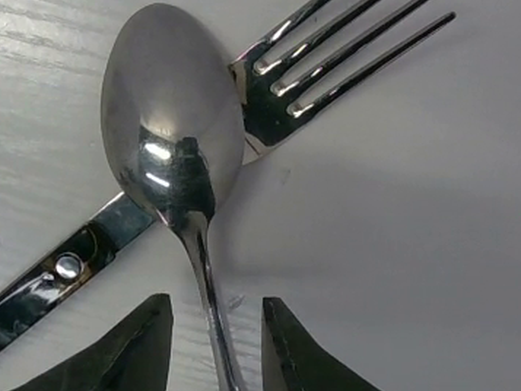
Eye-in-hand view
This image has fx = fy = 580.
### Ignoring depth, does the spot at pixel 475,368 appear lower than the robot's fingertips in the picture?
Yes.

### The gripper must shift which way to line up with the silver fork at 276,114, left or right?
Right.

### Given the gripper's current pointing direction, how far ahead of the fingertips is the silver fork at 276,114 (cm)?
3.9cm.

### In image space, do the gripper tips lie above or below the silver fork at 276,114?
Below.

